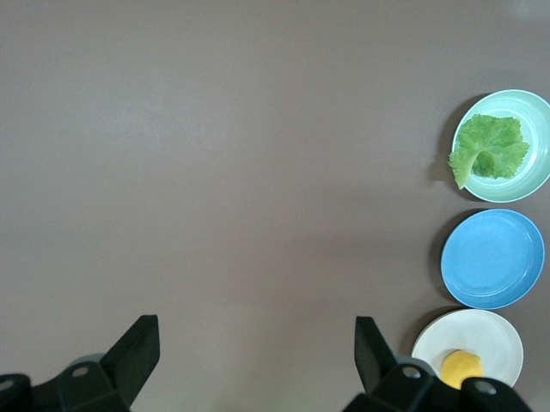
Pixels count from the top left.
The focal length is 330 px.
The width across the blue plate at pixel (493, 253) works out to 0.200 meters.
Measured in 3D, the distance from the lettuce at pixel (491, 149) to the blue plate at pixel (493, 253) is 0.203 meters.
